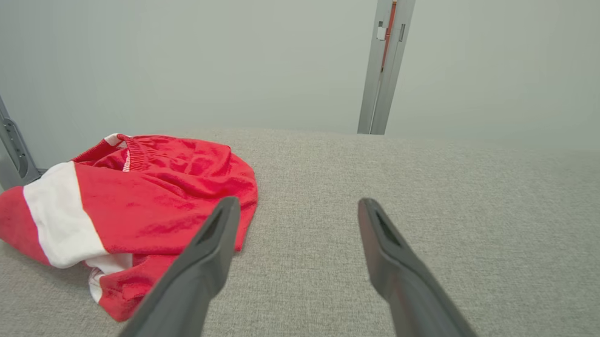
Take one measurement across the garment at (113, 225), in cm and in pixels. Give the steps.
Physical size: about 20.1 cm
Endpoints: (50, 264), (232, 153)
Size in the image = sqrt((232 - 50)^2 + (264 - 153)^2) = 213 px
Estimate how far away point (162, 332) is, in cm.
6.1
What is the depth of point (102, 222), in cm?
20.2
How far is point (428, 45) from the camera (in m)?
0.647
